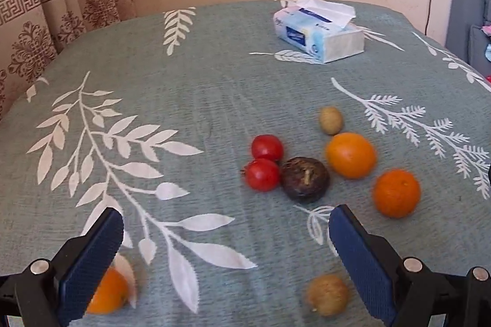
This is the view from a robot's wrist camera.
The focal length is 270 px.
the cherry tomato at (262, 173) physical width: 1 inch
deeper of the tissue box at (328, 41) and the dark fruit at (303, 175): the tissue box
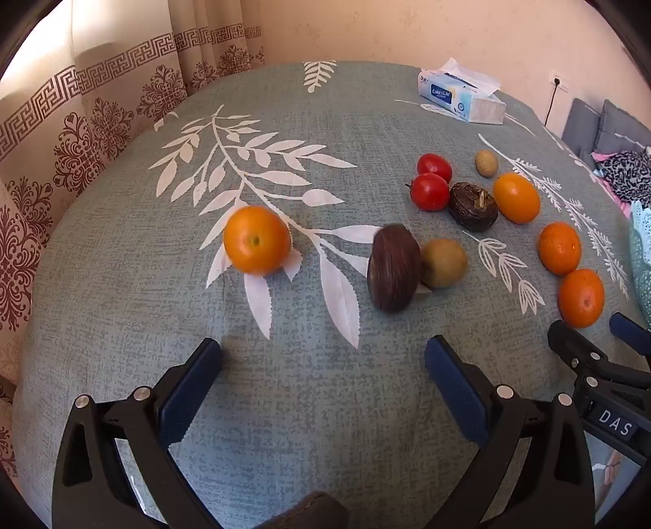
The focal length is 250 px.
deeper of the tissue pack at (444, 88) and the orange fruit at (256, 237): the tissue pack
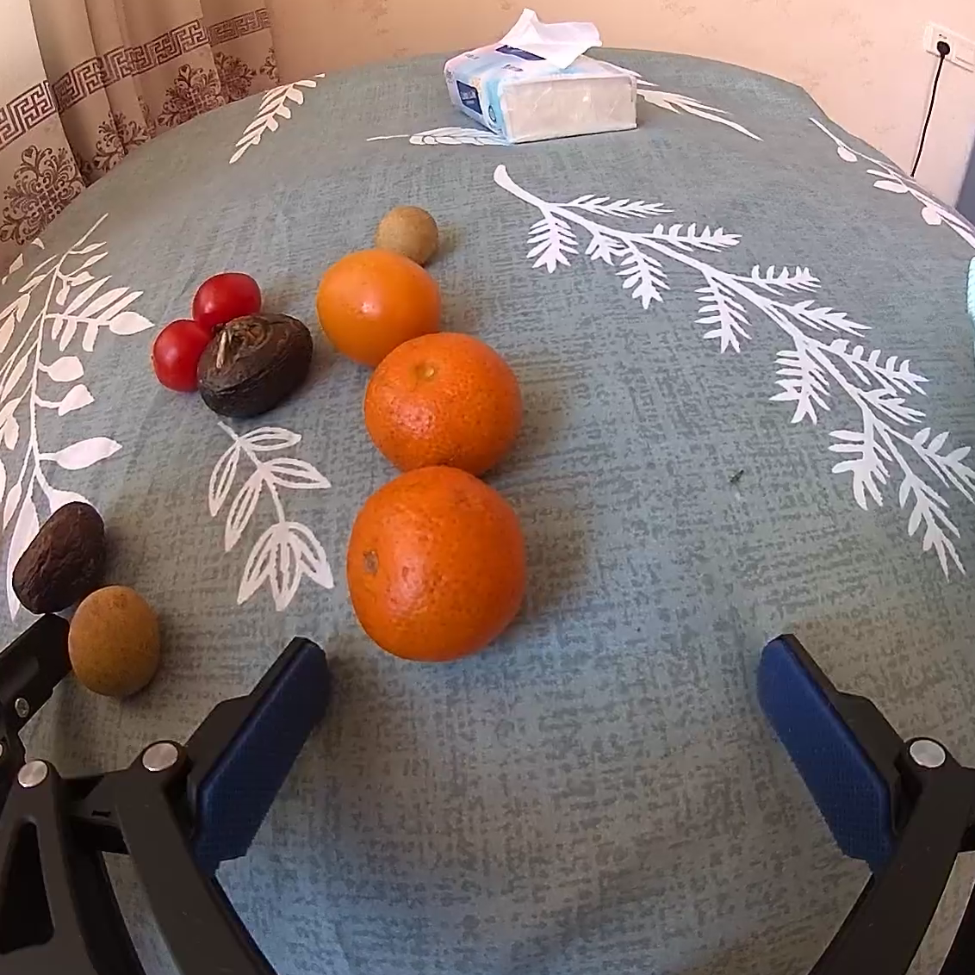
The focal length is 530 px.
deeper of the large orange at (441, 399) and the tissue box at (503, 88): the tissue box
